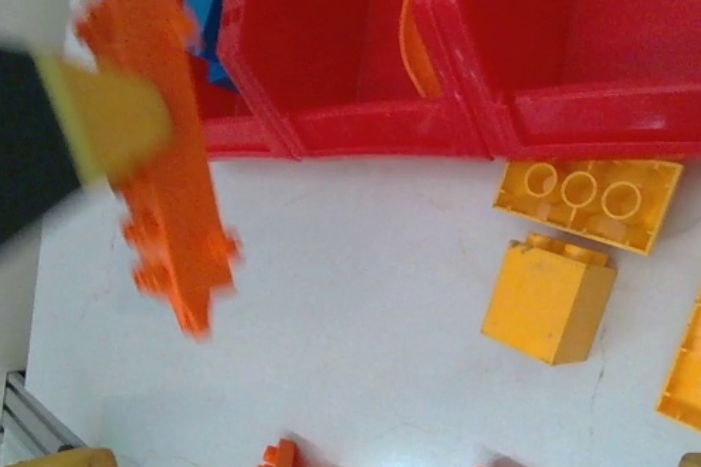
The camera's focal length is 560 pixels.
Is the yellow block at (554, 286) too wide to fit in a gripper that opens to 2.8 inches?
Nope.
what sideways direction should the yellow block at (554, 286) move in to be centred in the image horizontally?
left
